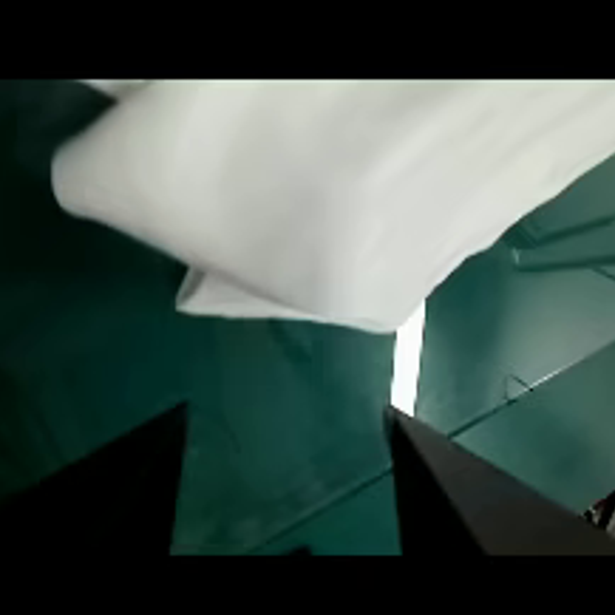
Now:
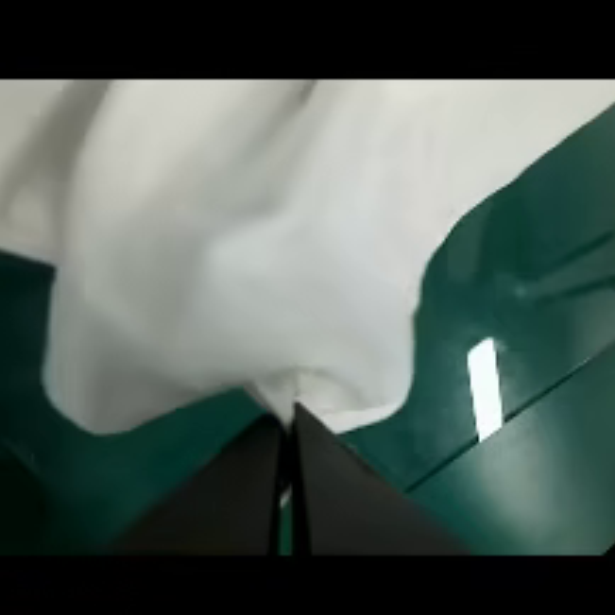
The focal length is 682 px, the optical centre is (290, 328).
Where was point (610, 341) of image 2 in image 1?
out of view
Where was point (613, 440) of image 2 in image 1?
out of view
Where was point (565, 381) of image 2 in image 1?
[605, 352]
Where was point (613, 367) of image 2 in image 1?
out of view
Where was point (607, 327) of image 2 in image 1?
out of view
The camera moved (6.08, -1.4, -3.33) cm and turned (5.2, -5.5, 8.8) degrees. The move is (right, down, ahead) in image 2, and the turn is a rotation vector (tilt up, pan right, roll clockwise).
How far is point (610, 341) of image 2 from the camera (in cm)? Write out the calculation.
Match in image 1: out of view, so can't triangulate
Depth by eye: about 43.7 cm
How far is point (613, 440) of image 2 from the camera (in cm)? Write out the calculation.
Match in image 1: out of view, so can't triangulate
Depth by eye: about 47.1 cm
